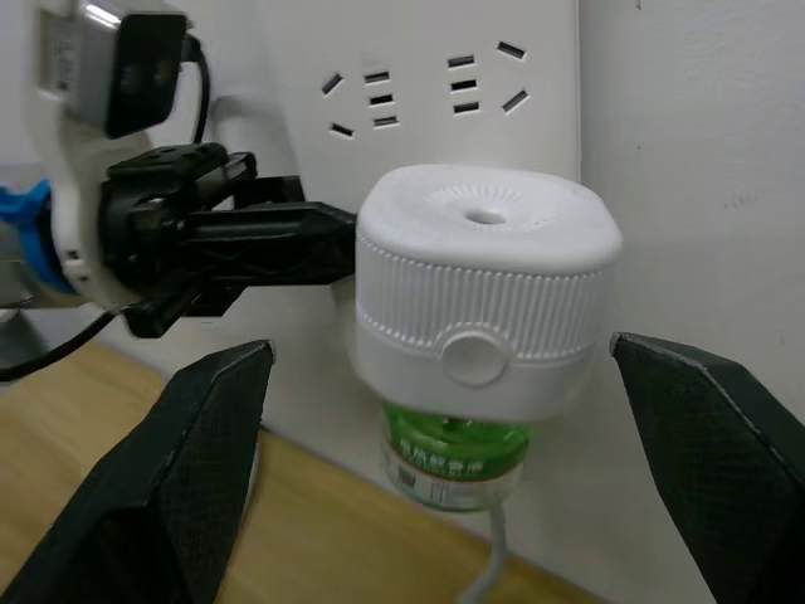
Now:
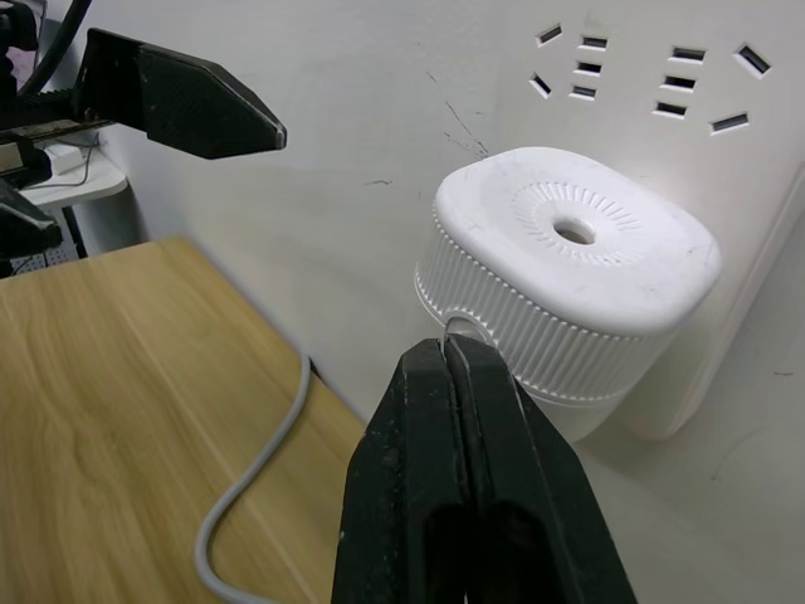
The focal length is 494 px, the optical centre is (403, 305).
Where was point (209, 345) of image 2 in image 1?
hidden
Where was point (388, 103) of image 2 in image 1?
hidden
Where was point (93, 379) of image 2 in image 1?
[33, 510]
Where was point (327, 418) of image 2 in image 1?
[282, 466]
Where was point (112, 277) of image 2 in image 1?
[24, 404]
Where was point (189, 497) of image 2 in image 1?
hidden
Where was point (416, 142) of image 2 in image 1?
hidden
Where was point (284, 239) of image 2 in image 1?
hidden
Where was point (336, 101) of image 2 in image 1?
hidden
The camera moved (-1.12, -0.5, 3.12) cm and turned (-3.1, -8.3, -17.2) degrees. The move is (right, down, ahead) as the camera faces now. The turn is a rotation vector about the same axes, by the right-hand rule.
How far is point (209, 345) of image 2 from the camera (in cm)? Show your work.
Match in image 1: hidden, so can't triangulate
Estimated depth: about 42.4 cm
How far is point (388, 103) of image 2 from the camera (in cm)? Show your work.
Match in image 1: hidden, so can't triangulate
Estimated depth: about 25.5 cm
